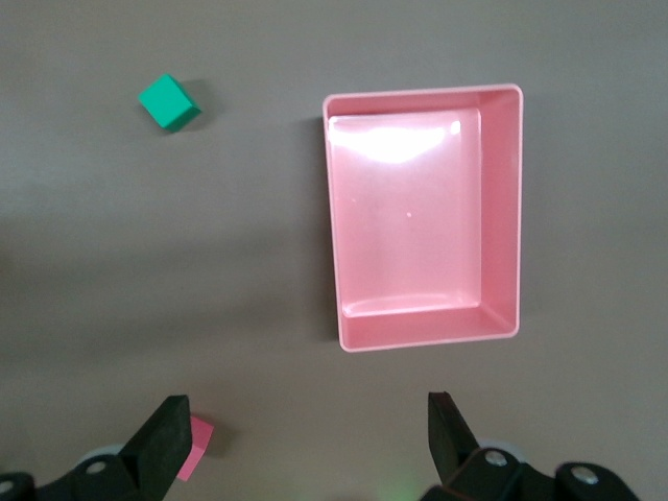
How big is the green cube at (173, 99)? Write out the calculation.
Physical size ≈ 5.3 cm
Edges: (152, 117), (185, 90)
Size in the image = sqrt((185 - 152)^2 + (117 - 90)^2) = 43 px
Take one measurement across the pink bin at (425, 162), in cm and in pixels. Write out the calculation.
Physical size ≈ 25.5 cm
Edges: (332, 223), (519, 212)
Size in the image = sqrt((519 - 332)^2 + (223 - 212)^2) = 187 px
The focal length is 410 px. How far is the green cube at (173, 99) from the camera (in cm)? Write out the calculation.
Distance = focal length * physical size / size in the image = 410 * 5.3 / 43 = 50.5 cm
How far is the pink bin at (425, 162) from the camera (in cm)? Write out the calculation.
Distance = focal length * physical size / size in the image = 410 * 25.5 / 187 = 55.9 cm
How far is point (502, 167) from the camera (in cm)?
53.7
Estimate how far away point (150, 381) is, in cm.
62.7
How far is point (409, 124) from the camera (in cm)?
57.3
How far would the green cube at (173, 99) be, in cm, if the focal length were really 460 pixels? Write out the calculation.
Distance = focal length * physical size / size in the image = 460 * 5.3 / 43 = 56.7 cm
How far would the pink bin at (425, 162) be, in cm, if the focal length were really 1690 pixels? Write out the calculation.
Distance = focal length * physical size / size in the image = 1690 * 25.5 / 187 = 230.5 cm
